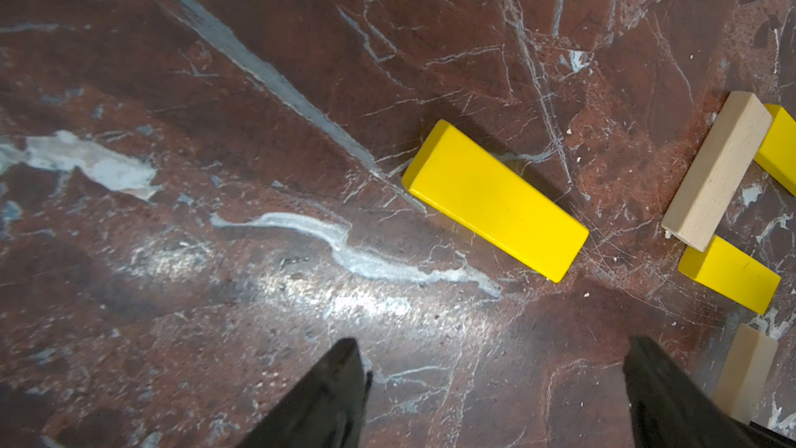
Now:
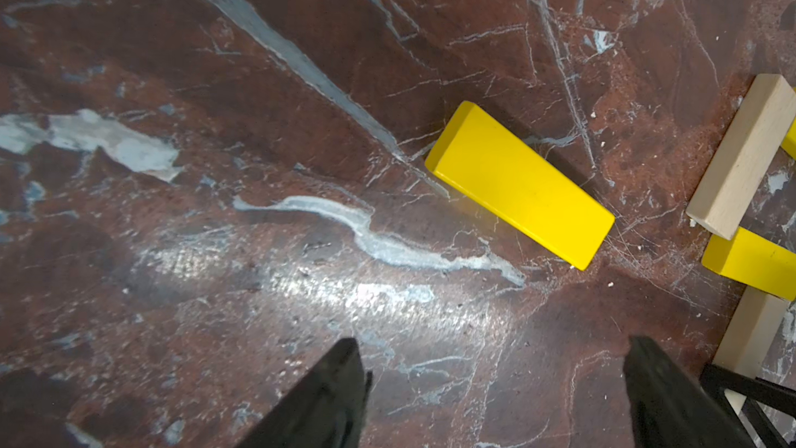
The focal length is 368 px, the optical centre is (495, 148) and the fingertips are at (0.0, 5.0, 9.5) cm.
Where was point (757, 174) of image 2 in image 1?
[729, 188]
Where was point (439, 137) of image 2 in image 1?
[415, 154]
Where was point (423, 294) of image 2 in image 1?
[400, 306]
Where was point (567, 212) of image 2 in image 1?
[542, 227]
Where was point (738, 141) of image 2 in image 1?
[711, 157]
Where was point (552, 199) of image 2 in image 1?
[527, 215]
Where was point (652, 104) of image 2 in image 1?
[627, 121]
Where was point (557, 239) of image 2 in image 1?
[532, 254]
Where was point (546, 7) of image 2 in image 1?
[522, 29]
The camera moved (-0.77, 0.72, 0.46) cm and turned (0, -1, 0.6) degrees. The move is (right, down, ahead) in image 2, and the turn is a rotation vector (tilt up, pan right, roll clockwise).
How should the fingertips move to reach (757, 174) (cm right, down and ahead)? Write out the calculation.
In image 1: (729, 188)
Lens distortion: small
Without the rotation = (729, 188) rotated by (0, 1, -0.6) degrees = (739, 186)
Shift in x = 739 − 757 = -18 px
Pixels from centre = 739 − 495 = 244 px
Depth = (focal length × move right − pixels from centre × move ahead) ÷ shift = (368 × (-0.77) − 244 × 0.46) ÷ (-18) = (-283.36 − 112.24) ÷ (-18) = -395.6 ÷ (-18) = 22.0 cm
Right of the camera = (x − centre x) × depth ÷ focal length = (757 − 495) × 22.0 ÷ 368 = 15.7 cm
Down from the camera = (y − centre y) × depth ÷ focal length = (174 − 148) × 22.0 ÷ 368 = 1.6 cm
Offset = (right, down, depth) − fingertips = (15.7, 1.6, 22.0) − (0.0, 5.0, 9.5) = (15.7, -3.4, 12.5) cm
Between the fingers? no
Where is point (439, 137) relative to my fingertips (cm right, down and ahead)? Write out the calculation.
In image 1: (415, 154)
Lens distortion: small
Without the rotation = (415, 154) rotated by (0, 1, -0.6) degrees = (422, 155)
Shift in y = 155 − 137 = 18 px
Pixels from centre = 155 − 148 = 7 px
Depth = (focal length × move down − pixels from centre × move ahead) ÷ shift = (368 × 0.72 − 7 × 0.46) ÷ 18 = (264.96 − 3.22) ÷ 18 = 261.74 ÷ 18 = 14.5 cm
Right of the camera = (x − centre x) × depth ÷ focal length = (439 − 495) × 14.5 ÷ 368 = -2.2 cm
Down from the camera = (y − centre y) × depth ÷ focal length = (137 − 148) × 14.5 ÷ 368 = -0.4 cm
Offset = (right, down, depth) − fingertips = (-2.2, -0.4, 14.5) − (0.0, 5.0, 9.5) = (-2.2, -5.4, 5.0) cm
Between the fingers? no
